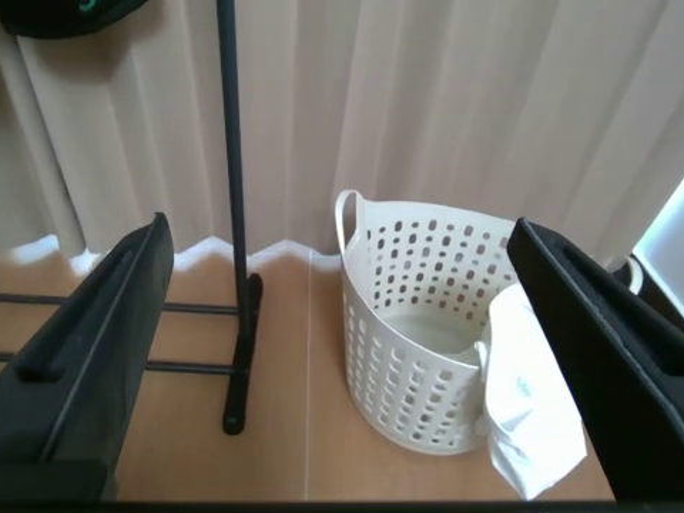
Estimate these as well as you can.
Operator: What is the depth value of the point at (x=398, y=369)? In inches, please.
Robot: 28.3
Operator: What is the depth value of the point at (x=597, y=191)? In inches, please.
Robot: 45.5
Operator: What is the depth value of the point at (x=643, y=224)? In inches, please.
Robot: 47.9
Operator: What is the depth value of the point at (x=126, y=79)? In inches, please.
Robot: 35.7
